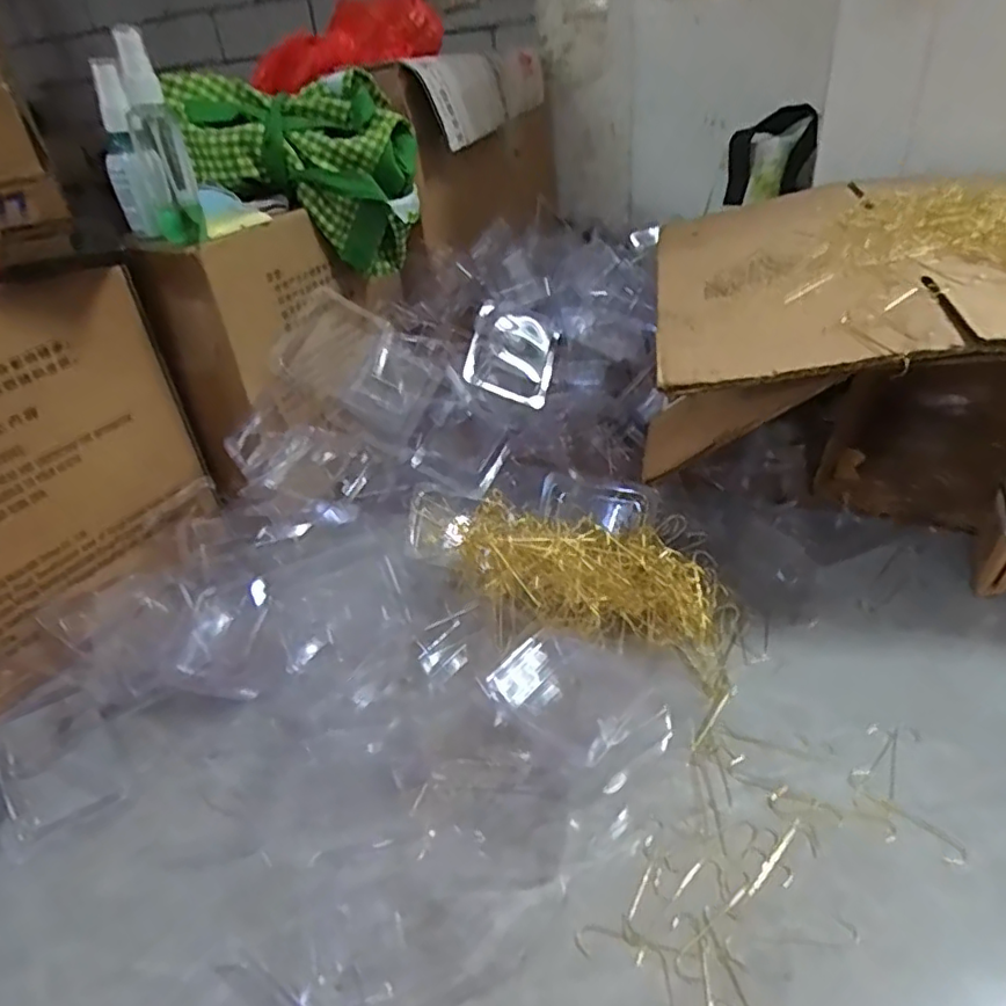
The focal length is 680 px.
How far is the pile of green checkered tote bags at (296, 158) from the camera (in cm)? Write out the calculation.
Opposite edges: (188, 151), (417, 151)
Real span ~ 20.9 cm
Apparent span = 417 - 188 = 229 px
Distance = focal length * real span / apparent span = 680 * 20.9 / 229 = 62.1 cm
